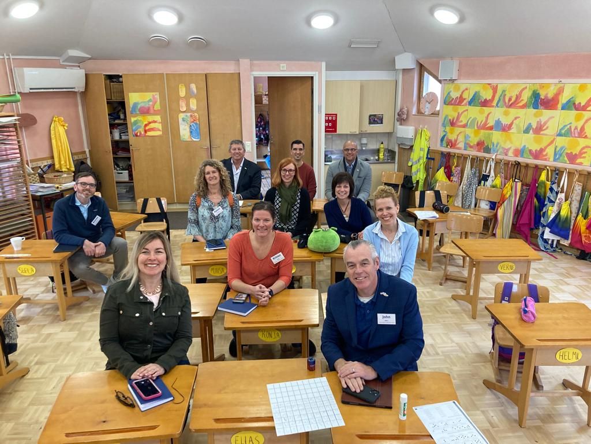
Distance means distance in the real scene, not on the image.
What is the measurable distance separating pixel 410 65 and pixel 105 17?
5084mm

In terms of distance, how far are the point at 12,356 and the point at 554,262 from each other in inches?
250

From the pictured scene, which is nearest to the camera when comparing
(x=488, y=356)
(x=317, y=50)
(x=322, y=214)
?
(x=488, y=356)

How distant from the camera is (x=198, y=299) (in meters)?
3.23

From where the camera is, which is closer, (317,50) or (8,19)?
(8,19)

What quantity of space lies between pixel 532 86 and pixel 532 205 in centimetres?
168

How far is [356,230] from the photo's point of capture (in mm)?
4543

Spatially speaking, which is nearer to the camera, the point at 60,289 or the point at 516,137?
the point at 60,289

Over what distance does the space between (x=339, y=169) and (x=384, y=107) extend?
3312 mm

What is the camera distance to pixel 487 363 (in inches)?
147

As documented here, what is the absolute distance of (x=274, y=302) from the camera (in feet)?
10.1

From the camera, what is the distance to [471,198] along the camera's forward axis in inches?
279

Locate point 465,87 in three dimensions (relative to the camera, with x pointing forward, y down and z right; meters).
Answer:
(7.23, -2.19, 2.76)

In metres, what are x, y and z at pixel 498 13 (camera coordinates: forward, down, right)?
(5.58, -2.61, 2.54)

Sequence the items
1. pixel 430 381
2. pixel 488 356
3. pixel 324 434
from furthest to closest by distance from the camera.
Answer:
pixel 488 356
pixel 324 434
pixel 430 381

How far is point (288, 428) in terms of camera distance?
189cm

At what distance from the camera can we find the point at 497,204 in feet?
21.6

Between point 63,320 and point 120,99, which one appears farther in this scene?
point 120,99

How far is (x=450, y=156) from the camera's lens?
7.63 metres

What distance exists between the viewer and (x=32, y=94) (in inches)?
274

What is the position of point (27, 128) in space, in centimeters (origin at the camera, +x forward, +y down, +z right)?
(694, -146, -418)

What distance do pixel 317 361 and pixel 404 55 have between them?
277 inches

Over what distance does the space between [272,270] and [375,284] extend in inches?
44.5
